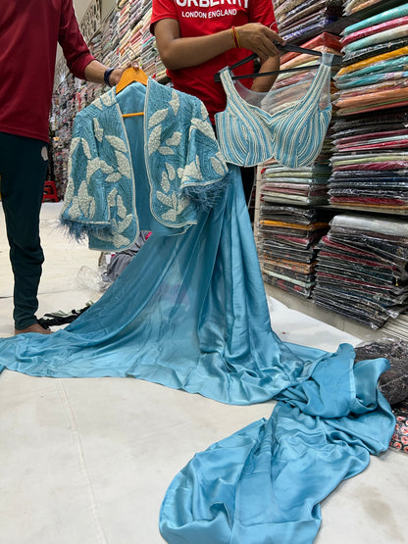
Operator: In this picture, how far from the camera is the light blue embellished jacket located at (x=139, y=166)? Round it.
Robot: About 162 cm
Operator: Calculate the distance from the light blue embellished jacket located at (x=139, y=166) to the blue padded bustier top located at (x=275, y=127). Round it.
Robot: About 43 cm
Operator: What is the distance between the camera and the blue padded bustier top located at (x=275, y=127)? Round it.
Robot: About 160 cm
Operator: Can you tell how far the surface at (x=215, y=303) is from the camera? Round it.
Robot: About 171 cm
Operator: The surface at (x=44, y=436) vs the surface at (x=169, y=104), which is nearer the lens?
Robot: The surface at (x=44, y=436)
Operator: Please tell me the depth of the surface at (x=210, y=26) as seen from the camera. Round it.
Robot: About 158 cm
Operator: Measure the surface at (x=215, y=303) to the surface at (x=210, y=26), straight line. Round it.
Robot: About 84 cm
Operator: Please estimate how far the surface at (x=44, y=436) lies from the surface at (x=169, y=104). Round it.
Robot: About 96 cm
